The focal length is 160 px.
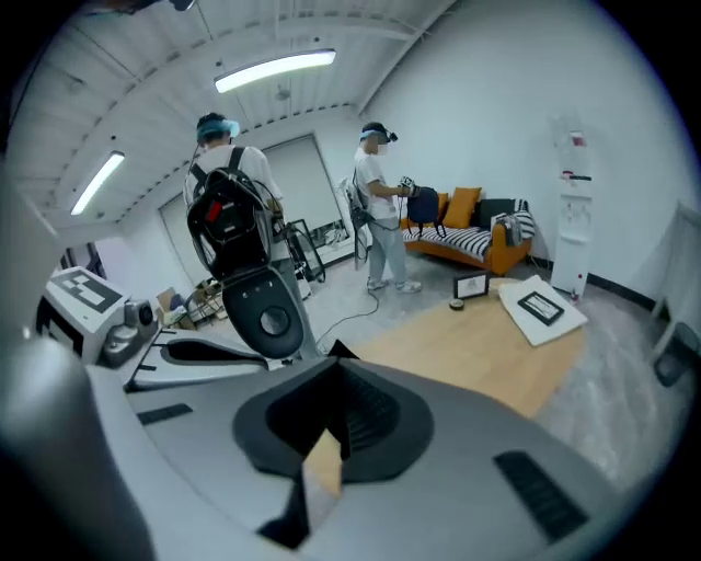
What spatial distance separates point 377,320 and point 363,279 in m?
0.87

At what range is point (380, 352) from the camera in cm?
51.8

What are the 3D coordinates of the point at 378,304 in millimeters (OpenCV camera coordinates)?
(345, 236, 1536)

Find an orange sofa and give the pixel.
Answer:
[502, 251]

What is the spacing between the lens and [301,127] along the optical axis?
2219 mm

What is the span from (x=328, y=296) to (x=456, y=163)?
2227 mm

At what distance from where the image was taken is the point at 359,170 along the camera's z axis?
3.623 ft

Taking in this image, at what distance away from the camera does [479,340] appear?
39.9cm

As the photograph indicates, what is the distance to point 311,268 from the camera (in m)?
2.89

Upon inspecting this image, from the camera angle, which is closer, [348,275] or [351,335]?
[351,335]

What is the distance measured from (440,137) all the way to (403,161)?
0.80 m

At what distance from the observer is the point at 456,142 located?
50.76 inches

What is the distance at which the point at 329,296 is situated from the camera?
2.06 meters

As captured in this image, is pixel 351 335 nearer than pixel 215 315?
Yes

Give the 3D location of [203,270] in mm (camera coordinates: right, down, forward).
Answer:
(-2668, -177, 2631)

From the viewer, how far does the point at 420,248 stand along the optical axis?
1871 millimetres

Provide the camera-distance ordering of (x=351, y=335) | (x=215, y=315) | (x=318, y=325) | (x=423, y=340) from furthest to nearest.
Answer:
(x=215, y=315)
(x=318, y=325)
(x=351, y=335)
(x=423, y=340)

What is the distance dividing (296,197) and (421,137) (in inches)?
84.97
